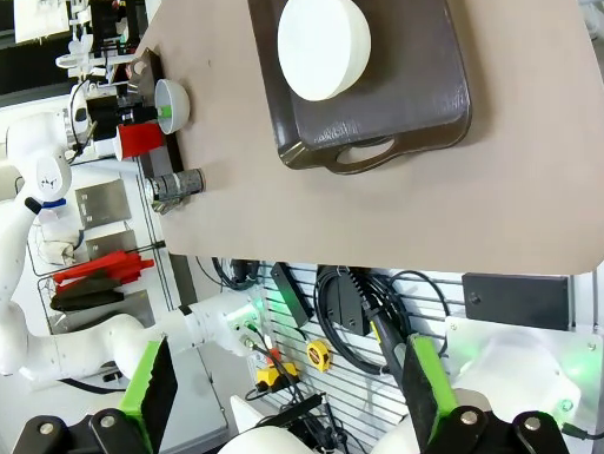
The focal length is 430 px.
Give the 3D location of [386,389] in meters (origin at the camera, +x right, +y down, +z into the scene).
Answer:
(0.162, 0.306, 0.758)

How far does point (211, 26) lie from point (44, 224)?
12.635 ft

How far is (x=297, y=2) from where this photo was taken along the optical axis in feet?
1.248

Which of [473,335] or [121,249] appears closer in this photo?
[473,335]

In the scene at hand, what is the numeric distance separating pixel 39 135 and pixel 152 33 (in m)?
0.381

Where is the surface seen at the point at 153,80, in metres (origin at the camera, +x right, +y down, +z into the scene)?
(-0.339, -0.338, 0.906)

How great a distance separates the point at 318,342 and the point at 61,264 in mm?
3771

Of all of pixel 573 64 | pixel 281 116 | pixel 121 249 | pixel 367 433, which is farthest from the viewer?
pixel 121 249

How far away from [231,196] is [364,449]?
62.7 cm

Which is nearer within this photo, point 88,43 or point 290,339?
point 290,339

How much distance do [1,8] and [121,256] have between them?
9.702 feet

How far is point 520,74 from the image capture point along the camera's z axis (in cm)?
27.9

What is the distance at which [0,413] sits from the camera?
129.20 inches

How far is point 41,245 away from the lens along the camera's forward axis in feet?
12.027

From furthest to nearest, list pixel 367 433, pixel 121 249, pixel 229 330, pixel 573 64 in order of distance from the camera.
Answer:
pixel 121 249 > pixel 229 330 > pixel 367 433 > pixel 573 64

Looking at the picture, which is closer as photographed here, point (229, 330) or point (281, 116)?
point (281, 116)

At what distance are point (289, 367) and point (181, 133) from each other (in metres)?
0.616

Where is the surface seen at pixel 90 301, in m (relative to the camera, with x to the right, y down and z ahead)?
(-2.144, 0.756, 3.931)

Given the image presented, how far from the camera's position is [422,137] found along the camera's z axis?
1.190 feet

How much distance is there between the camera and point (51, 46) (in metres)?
3.508

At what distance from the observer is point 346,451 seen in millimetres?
887

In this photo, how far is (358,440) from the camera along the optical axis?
883 millimetres

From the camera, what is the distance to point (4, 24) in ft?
10.532
